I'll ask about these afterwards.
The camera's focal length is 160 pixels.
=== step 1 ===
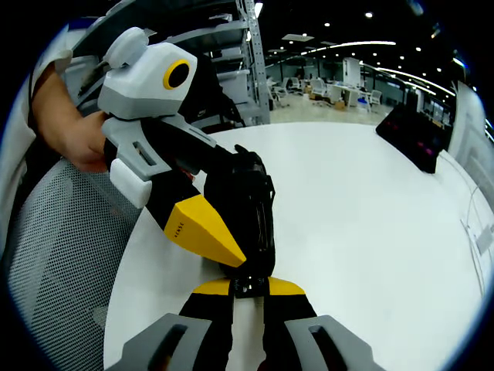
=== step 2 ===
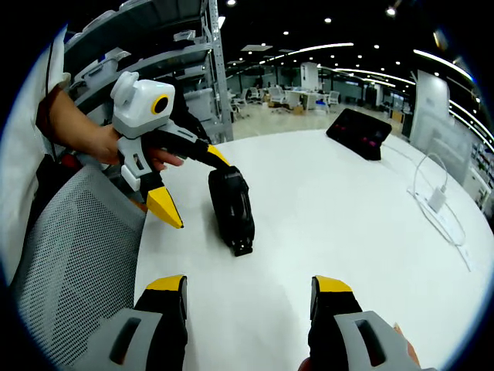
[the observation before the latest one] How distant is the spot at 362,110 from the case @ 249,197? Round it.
~453 cm
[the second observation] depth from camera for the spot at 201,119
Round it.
~107 cm
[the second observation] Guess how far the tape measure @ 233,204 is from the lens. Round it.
~19 cm
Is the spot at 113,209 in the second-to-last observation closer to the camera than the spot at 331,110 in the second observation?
yes
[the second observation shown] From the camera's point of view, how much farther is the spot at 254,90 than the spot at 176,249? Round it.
~438 cm
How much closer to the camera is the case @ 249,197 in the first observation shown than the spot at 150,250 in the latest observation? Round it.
10 cm
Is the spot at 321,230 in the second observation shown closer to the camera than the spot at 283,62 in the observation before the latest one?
yes
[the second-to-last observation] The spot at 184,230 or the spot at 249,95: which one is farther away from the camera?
the spot at 249,95
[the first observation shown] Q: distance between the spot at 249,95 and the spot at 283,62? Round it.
~454 cm
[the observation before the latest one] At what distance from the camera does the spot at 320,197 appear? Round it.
~19 cm
